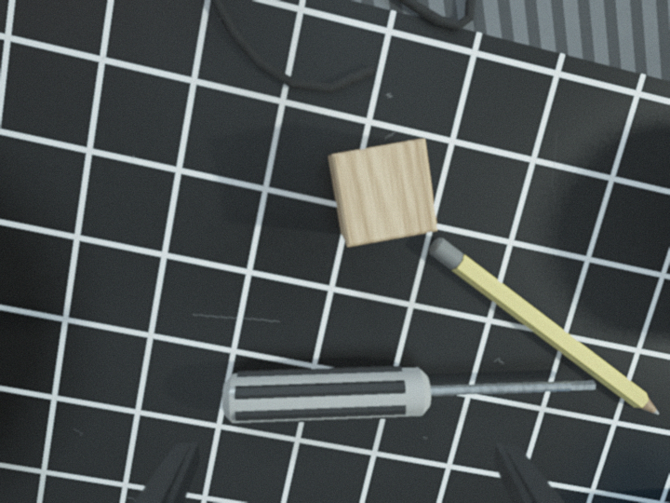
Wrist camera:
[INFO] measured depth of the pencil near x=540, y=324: 7.8 inches
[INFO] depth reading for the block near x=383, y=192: 6.4 inches
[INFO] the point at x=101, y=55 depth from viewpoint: 7.1 inches
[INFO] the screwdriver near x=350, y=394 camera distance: 7.3 inches
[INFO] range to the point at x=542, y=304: 8.0 inches
